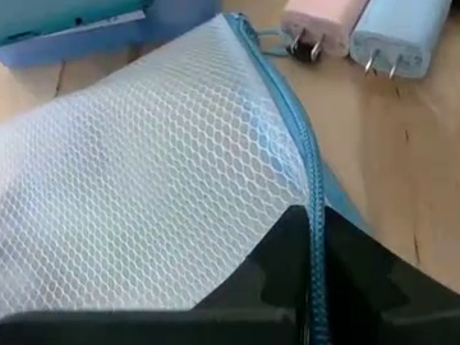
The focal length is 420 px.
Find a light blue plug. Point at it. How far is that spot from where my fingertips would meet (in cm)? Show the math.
Where the fingertips would meet: pixel (310, 221), depth ≈ 11.0 cm
Light blue plug: pixel (398, 31), depth ≈ 21.6 cm
Forward = object depth - fingertip depth = 21.6 - 11.0 = 10.6 cm
Right of the fingertips ≈ 5.6 cm
Down from the fingertips ≈ -8.1 cm
Distance = √(forward² + right² + down²) = √(10.6² + 5.6² + (-8.1)²) = 14.5 cm
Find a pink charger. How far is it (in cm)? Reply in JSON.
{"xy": [326, 4], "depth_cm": 23.1}
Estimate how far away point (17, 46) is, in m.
0.26
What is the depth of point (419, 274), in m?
0.07
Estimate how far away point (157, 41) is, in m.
0.27
